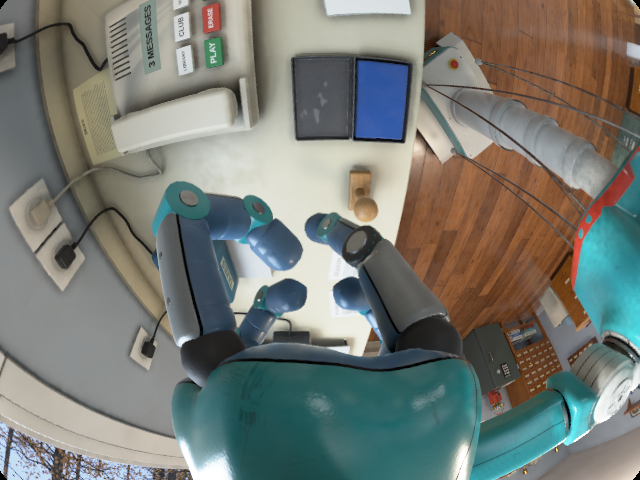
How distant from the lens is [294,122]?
10.64 inches

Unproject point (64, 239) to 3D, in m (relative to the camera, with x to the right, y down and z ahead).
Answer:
(-0.433, -0.001, 0.235)

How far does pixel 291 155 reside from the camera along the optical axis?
1.009 feet

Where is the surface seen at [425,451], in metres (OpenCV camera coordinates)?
(0.017, 0.034, 0.024)

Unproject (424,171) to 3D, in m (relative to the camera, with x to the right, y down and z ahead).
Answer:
(0.562, -0.368, 1.160)

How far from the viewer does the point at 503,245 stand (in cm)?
154.1

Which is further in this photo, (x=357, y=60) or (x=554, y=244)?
(x=554, y=244)

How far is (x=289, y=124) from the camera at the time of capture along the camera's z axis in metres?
0.279

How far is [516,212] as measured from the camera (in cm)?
133.2

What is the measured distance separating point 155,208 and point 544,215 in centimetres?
238.5

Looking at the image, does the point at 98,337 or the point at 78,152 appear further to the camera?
the point at 98,337

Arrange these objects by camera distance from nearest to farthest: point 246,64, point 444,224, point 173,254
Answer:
point 173,254 < point 246,64 < point 444,224

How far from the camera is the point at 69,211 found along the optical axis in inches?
9.87

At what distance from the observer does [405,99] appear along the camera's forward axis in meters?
0.246

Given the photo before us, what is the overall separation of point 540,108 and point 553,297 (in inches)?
101.03

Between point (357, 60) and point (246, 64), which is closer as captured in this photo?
point (246, 64)

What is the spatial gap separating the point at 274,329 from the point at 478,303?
2.364 metres

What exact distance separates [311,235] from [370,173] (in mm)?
226

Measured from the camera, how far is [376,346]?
2.344m

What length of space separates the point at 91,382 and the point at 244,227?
51.9 centimetres

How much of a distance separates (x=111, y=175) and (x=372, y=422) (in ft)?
1.585

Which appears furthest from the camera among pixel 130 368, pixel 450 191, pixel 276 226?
pixel 450 191

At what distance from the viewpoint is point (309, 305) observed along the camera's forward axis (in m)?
0.528
